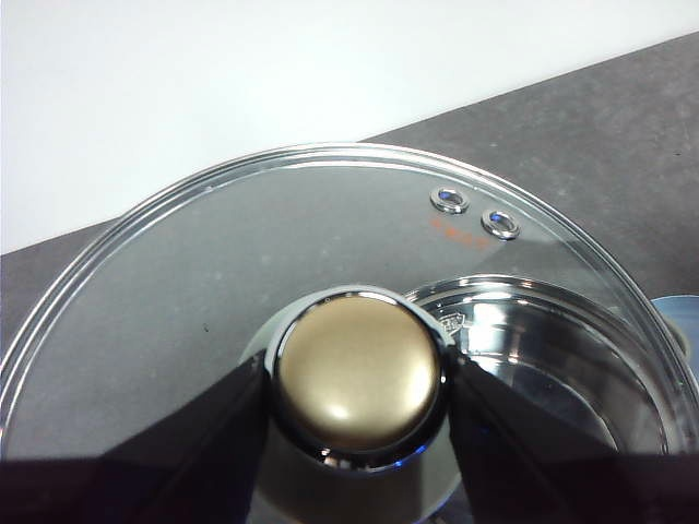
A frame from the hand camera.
Point to a knob, then give the depth in cm.
(358, 381), 10.8 cm
How far into the scene is point (427, 35), counting from the camera in cm? Tell me briefly.
Maybe 74.3 cm.
Is point (19, 224) farther from the camera than point (555, 82)?
no
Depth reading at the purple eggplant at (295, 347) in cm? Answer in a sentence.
There isn't a purple eggplant in this view.
